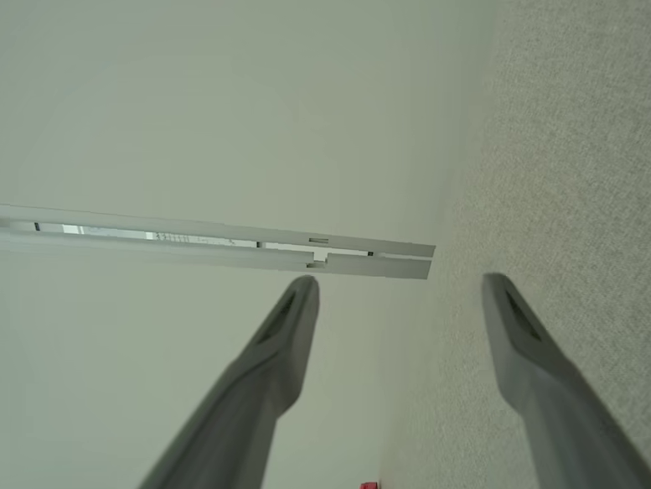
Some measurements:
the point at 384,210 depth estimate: 75 centimeters.
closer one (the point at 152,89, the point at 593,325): The point at 593,325.
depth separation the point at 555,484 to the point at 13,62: 59 centimeters.
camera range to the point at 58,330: 83 centimeters.
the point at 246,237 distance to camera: 77 centimeters.
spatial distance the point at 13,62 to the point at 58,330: 47 centimeters.
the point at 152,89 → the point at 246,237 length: 27 centimeters.
